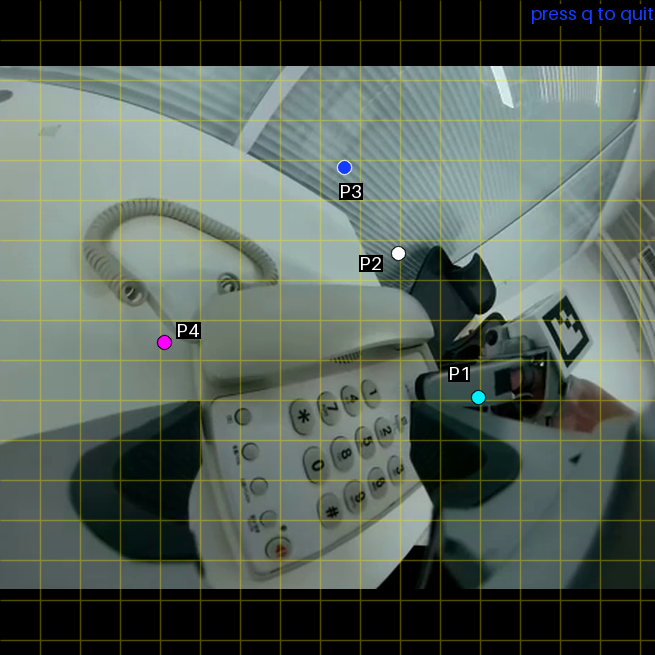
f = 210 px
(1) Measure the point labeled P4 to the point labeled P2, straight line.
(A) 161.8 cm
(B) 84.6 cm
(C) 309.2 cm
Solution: B
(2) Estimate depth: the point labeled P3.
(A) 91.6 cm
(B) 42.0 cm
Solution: B
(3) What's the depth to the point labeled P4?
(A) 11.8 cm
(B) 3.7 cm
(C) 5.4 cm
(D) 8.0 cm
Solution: A
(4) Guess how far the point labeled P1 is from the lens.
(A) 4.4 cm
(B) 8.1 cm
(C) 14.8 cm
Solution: C
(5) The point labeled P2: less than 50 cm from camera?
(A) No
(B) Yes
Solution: A
